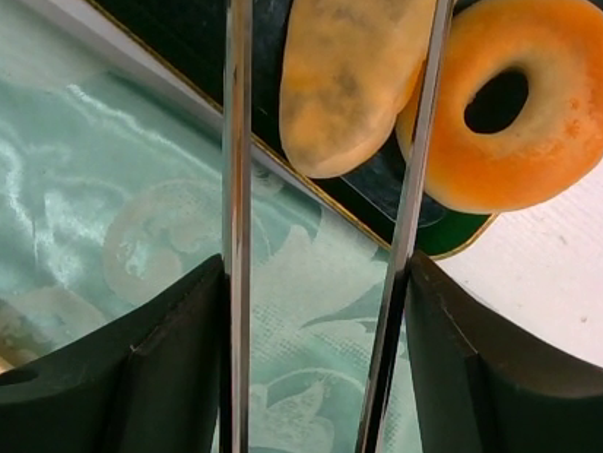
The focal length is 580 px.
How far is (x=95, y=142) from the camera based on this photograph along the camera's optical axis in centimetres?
24.8

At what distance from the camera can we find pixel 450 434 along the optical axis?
8.5cm

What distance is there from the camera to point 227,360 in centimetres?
13.8

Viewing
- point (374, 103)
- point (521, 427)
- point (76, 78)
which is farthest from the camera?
point (76, 78)

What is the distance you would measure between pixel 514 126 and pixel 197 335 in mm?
157

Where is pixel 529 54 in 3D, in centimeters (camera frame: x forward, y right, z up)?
(21.3, 8.8, 6.6)

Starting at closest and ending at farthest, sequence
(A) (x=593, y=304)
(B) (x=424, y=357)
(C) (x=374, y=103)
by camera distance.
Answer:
(B) (x=424, y=357)
(C) (x=374, y=103)
(A) (x=593, y=304)

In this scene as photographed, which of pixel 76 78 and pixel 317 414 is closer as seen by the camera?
pixel 76 78

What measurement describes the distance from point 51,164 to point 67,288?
0.188 ft

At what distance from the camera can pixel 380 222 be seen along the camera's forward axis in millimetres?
259

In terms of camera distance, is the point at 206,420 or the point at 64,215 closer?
the point at 206,420

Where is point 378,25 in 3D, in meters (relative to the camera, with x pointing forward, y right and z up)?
(0.199, 0.027, 0.071)

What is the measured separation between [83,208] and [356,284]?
127 millimetres

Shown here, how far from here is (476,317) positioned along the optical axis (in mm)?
97

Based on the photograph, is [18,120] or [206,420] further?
[18,120]

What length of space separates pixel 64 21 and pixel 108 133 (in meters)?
0.048

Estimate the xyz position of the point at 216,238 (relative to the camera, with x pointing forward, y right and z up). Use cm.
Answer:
(26.4, -3.8, -0.5)

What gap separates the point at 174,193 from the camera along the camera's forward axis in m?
0.256

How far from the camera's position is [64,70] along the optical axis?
9.36 inches

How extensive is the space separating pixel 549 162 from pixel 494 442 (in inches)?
6.90

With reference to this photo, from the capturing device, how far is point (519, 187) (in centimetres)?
21.8

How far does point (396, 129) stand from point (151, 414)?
172 millimetres

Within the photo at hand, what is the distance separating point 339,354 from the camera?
28.6 cm
